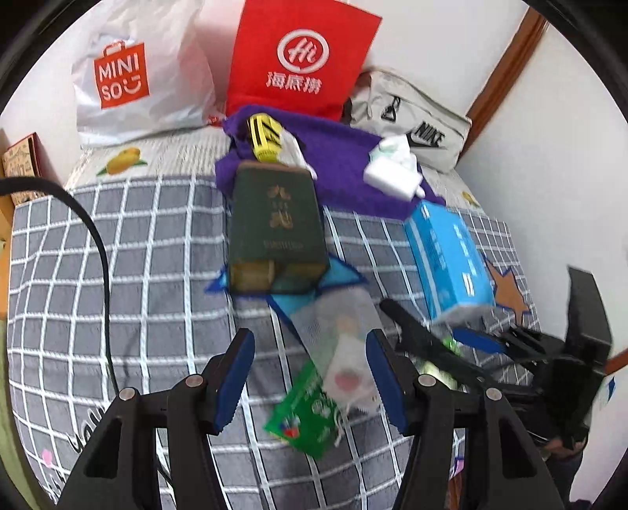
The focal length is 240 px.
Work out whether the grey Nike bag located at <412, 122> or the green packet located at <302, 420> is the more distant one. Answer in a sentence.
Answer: It would be the grey Nike bag.
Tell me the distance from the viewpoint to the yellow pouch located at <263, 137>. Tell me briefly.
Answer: Looks like 275 millimeters.
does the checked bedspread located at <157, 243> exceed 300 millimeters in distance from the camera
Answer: no
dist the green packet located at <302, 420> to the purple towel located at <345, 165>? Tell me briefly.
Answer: Somewhere around 363 millimeters.
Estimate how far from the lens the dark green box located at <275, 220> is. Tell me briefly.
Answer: Maybe 191 millimeters.
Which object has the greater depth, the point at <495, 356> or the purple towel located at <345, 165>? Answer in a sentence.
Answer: The more distant is the purple towel located at <345, 165>.
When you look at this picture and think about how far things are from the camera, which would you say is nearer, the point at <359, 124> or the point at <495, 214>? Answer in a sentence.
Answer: The point at <359, 124> is closer.
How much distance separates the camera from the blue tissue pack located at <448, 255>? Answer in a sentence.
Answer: The depth is 252 millimeters.
